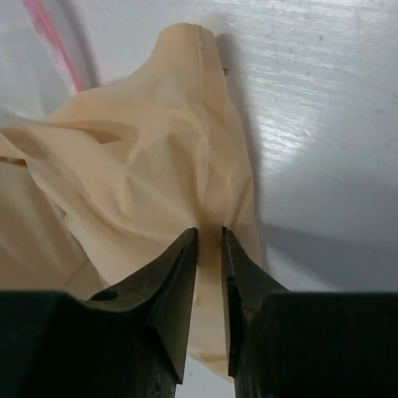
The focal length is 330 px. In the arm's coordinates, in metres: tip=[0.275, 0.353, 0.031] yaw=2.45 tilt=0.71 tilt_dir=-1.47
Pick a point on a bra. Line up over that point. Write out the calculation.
Bra: pixel (139, 166)
Going straight down, the gripper lands at: (209, 237)
Gap right in the image ≈ -0.034 m
Gap up in the image ≈ 0.030 m
Image right, in the arm's axes = (cos(yaw), sin(yaw)) = (cos(2.45), sin(2.45)) = (-0.770, 0.638)
Image up, in the arm's axes = (-sin(yaw), cos(yaw)) = (-0.638, -0.770)
Move = gap right × image right + gap up × image up = -0.034 × (-0.770, 0.638) + 0.030 × (-0.638, -0.770) = (0.007, -0.045) m
New position = tip + move = (0.275, 0.353) + (0.007, -0.045) = (0.282, 0.308) m
Distance to move = √(0.007² + (-0.045)²) = 0.046 m
Lined up to begin with (within 0.02 m)? 0.046 ≥ 0.02, so no
